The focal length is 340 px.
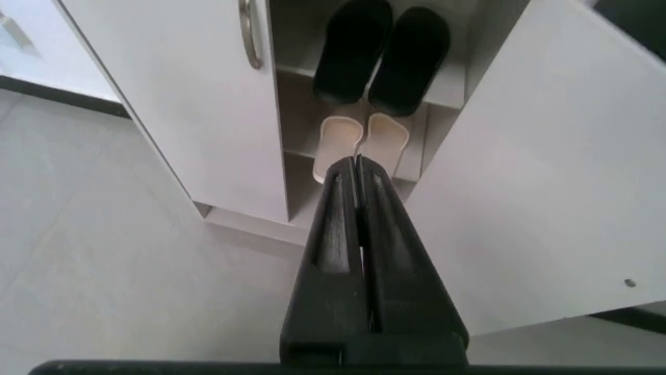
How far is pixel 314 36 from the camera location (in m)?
0.543

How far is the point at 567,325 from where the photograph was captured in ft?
2.808

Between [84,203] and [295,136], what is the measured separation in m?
0.725

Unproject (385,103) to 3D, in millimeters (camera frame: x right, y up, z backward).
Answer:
(80, 123, -495)

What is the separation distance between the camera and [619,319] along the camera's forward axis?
86.6 cm

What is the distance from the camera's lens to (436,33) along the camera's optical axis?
1.607 ft

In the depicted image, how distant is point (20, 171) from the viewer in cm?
101.0

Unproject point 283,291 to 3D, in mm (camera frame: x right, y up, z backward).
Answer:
(-120, -265, -865)

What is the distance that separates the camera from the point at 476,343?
0.827 meters

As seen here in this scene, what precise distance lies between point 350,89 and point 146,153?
2.577ft

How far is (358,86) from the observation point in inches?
19.61

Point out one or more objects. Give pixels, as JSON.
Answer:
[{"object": "cream slippers", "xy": [387, 133]}]

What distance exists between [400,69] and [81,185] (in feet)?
3.254

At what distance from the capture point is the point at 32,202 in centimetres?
97.1
